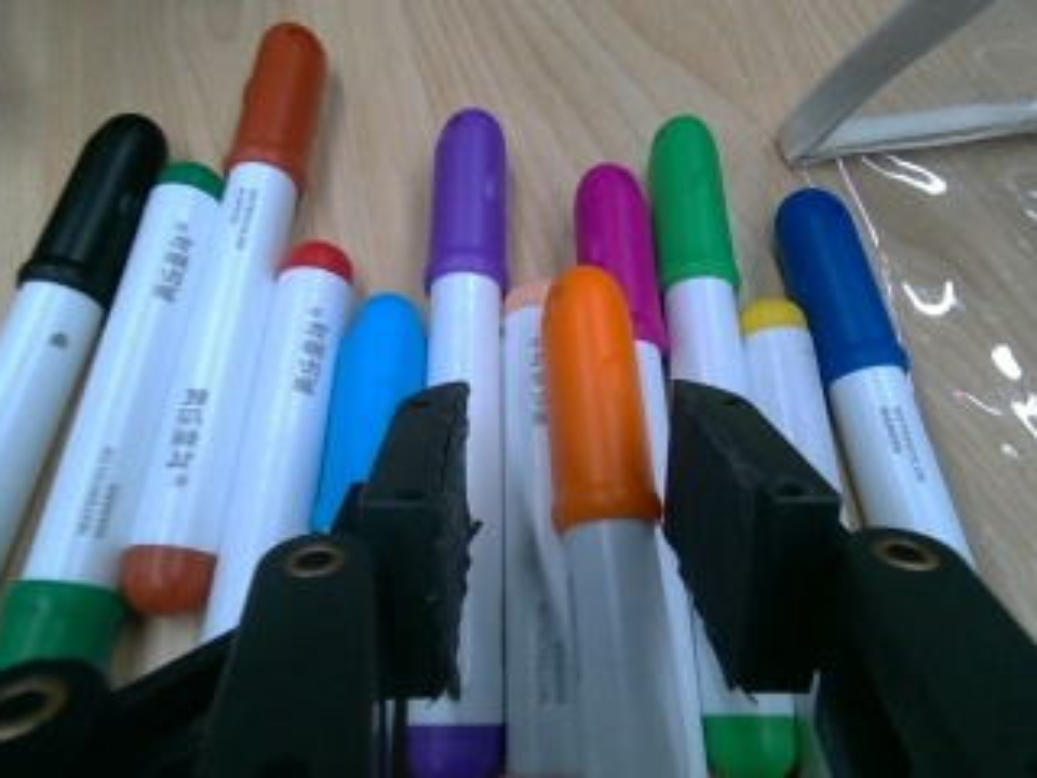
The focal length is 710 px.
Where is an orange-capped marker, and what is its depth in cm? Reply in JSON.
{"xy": [604, 510], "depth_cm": 10.4}
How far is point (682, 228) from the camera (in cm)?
14.6
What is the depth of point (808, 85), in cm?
18.9
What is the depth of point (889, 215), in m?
0.169
